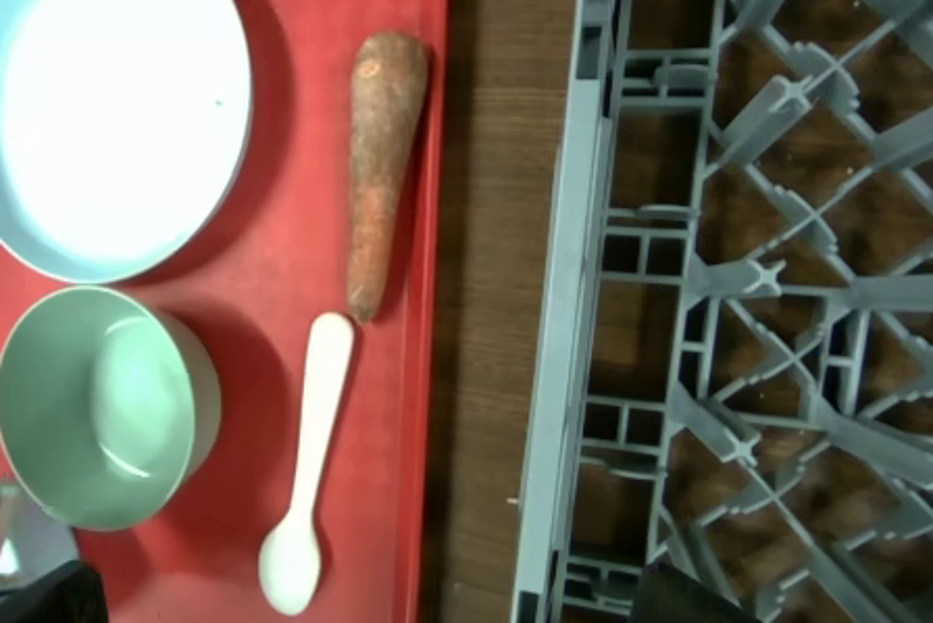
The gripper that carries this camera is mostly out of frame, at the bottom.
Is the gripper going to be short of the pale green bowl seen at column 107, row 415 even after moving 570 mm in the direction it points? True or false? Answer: False
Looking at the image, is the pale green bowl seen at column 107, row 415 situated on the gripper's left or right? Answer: Left
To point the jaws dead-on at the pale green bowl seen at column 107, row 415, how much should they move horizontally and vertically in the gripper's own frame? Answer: Left by 149 mm, then down by 121 mm
